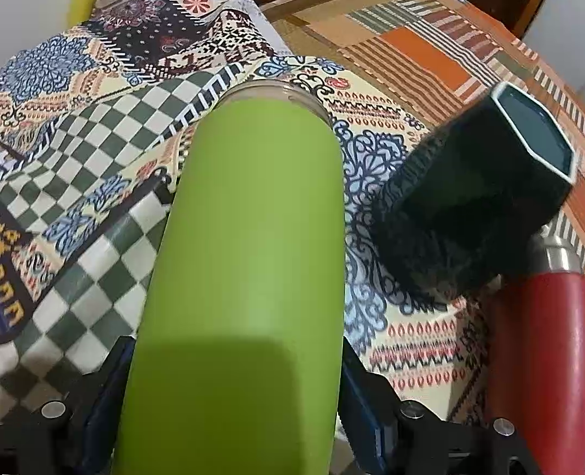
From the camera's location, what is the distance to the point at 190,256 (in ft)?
0.28

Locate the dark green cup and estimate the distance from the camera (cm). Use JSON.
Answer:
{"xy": [479, 204], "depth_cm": 10.7}

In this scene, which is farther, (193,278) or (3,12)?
(3,12)

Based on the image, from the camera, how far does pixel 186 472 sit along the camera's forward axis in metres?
0.06

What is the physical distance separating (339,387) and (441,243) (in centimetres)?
7.2

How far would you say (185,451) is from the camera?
0.06m

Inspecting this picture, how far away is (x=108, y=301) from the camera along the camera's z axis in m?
0.12

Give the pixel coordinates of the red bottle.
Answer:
(544, 379)

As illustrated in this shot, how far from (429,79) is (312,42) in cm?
22.1

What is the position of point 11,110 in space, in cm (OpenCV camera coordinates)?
(-27.0, -13.7, 23.2)

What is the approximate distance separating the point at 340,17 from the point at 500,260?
65.0cm

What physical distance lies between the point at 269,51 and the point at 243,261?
13.56 inches

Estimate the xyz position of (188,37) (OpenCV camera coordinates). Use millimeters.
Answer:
(-125, -271, 377)

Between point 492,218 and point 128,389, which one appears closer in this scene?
point 128,389

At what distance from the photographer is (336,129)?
0.629ft

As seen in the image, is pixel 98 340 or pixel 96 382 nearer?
pixel 96 382

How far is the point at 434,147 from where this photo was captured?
0.12 metres

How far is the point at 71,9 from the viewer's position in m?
0.69

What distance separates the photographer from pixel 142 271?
135 millimetres
